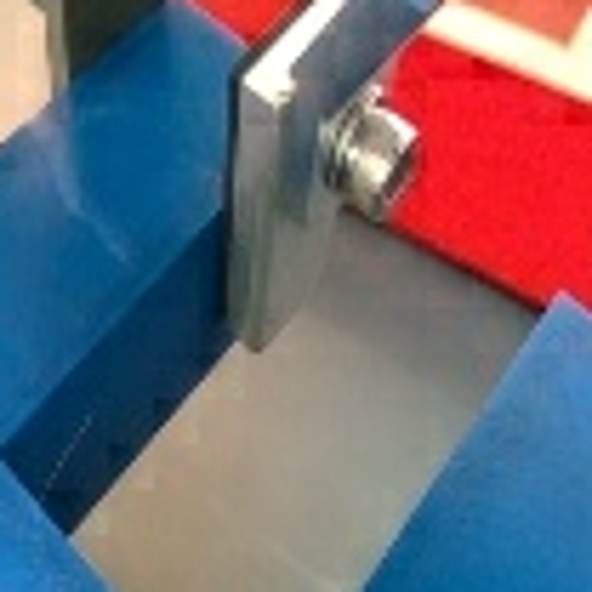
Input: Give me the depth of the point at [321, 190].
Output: Roughly 0.124 m from the viewpoint.
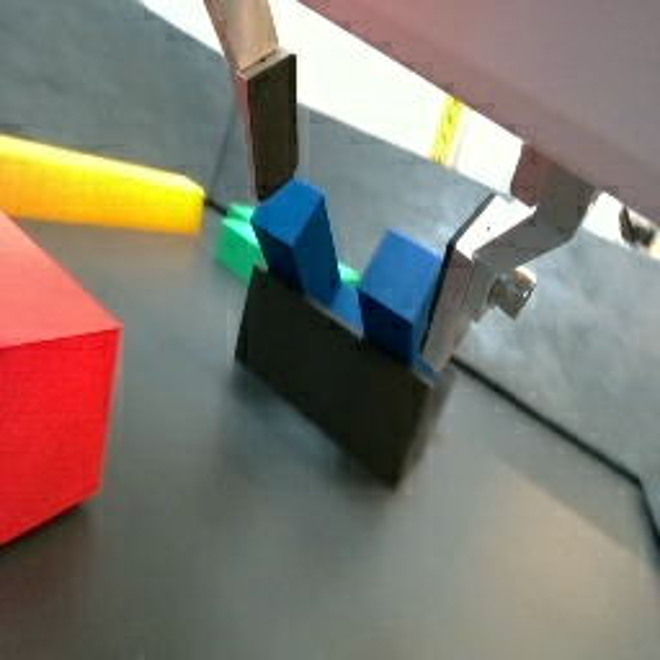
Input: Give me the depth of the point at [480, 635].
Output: Roughly 0.161 m from the viewpoint.
